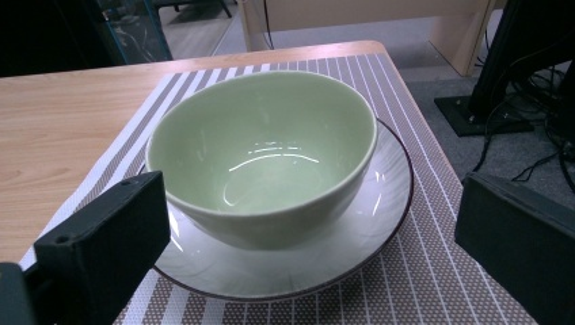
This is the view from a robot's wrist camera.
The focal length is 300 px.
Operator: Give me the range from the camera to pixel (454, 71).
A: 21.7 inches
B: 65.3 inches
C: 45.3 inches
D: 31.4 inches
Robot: B
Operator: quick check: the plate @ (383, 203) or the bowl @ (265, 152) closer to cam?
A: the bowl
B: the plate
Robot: B
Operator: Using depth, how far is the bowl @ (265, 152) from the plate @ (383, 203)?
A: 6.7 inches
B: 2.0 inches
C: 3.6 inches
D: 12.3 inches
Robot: C
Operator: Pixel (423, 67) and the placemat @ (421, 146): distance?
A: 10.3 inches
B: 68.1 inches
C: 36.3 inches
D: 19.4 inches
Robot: B
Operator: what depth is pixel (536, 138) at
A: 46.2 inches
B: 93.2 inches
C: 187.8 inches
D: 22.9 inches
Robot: A
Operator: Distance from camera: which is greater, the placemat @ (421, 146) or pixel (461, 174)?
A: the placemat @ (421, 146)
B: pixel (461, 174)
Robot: B
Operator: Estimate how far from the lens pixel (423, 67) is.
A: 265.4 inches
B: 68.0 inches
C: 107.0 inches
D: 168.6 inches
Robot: B
